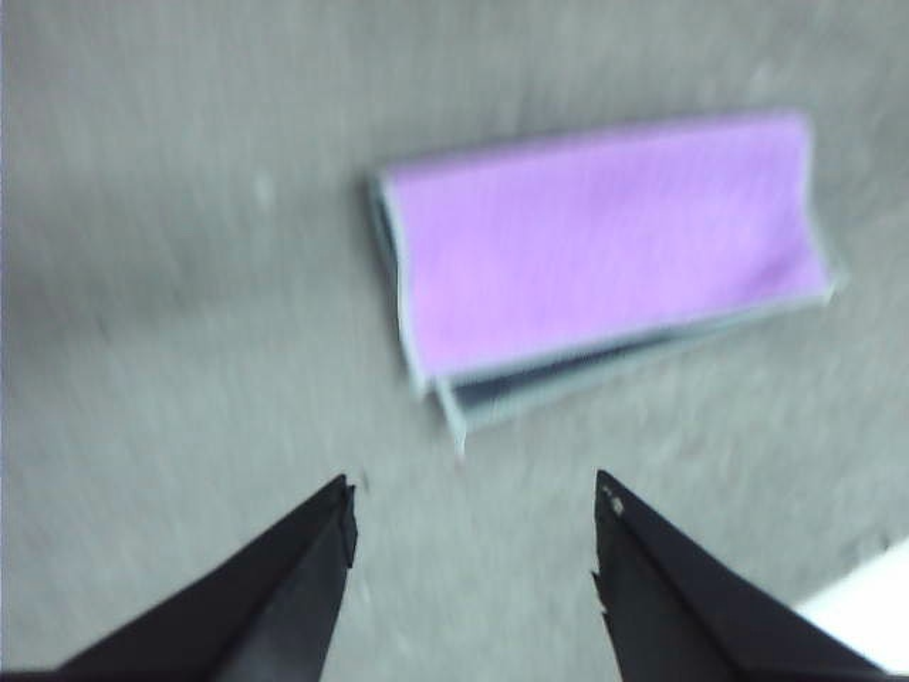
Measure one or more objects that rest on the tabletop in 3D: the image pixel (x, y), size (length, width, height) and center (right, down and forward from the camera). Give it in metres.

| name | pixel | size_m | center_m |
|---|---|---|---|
| purple folded cloth | [531, 253] | [0.244, 0.103, 0.026] | [0.086, -0.053, 0.328] |

